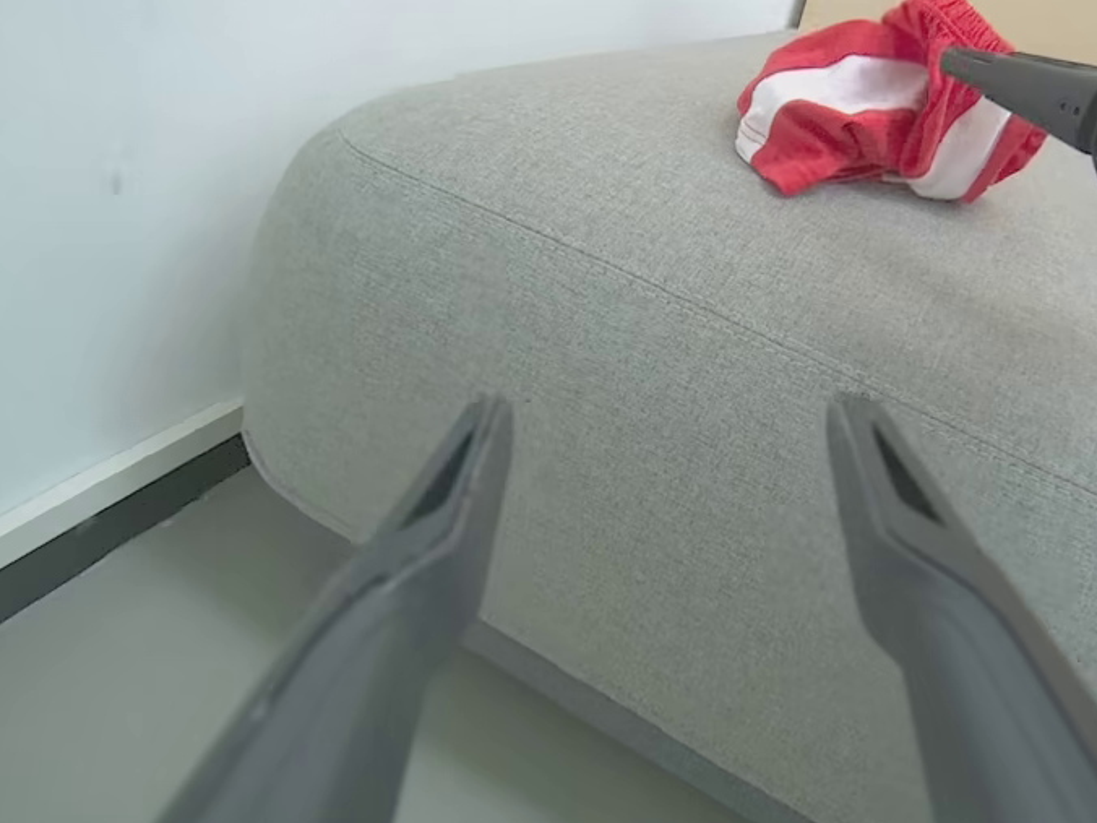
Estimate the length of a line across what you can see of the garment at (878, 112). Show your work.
Actual span ≈ 9.5 cm
Edge pixels: (843, 23), (910, 192)
Span in the image = √((910 - 843)² + (192 - 23)²) = 182 px
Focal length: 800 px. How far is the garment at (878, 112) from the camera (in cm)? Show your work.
Distance = focal length · actual span / span in the image = 800 · 9.5 / 182 = 41.8 cm
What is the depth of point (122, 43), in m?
0.387
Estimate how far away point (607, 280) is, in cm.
35.7
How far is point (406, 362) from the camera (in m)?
0.382
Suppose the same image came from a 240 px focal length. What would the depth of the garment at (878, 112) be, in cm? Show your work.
Distance = focal length · actual span / span in the image = 240 · 9.5 / 182 = 12.5 cm
